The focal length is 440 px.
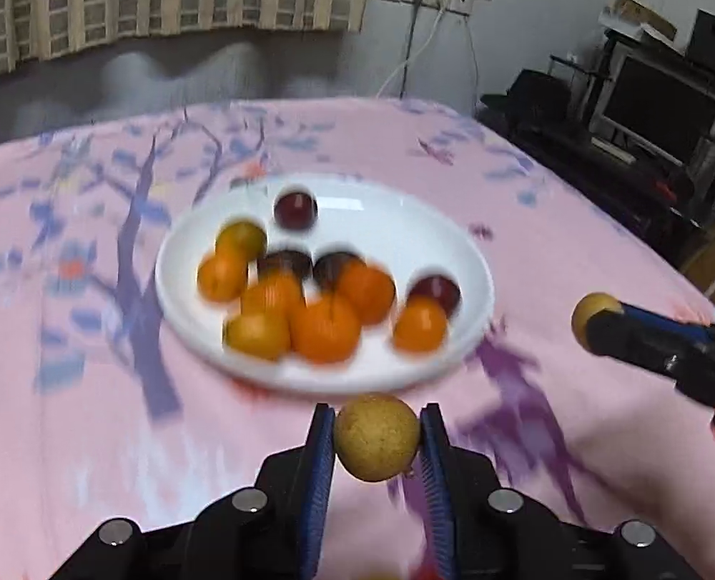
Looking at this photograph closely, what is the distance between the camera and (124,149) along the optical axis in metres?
0.470

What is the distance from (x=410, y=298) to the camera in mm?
301

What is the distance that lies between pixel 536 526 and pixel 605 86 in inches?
67.17

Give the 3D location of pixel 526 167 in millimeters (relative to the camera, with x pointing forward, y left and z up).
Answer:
(578, -239, 177)

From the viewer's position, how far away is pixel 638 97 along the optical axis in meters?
1.193

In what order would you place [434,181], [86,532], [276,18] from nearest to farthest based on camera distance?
[86,532], [434,181], [276,18]

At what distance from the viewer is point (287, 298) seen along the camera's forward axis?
27.7cm

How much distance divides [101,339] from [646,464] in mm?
396

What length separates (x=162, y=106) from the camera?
3.008 feet

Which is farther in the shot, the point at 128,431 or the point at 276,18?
the point at 276,18

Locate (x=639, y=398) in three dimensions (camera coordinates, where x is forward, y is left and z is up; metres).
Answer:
(0.294, -0.227, -0.085)

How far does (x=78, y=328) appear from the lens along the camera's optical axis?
27.2cm

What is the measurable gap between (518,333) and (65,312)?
355 mm

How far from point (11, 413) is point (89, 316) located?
9.8 cm

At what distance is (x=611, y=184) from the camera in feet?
3.260

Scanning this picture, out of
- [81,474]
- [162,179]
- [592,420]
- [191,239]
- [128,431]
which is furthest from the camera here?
[162,179]

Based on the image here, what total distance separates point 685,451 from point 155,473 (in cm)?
36.9

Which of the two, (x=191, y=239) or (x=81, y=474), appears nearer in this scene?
(x=81, y=474)

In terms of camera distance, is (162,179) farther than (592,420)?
Yes

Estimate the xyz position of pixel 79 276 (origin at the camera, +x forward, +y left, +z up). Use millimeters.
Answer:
(311, 230, 13)

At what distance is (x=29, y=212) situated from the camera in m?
0.358

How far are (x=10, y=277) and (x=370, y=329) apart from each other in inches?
12.24

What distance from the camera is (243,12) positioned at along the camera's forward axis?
83.6 centimetres
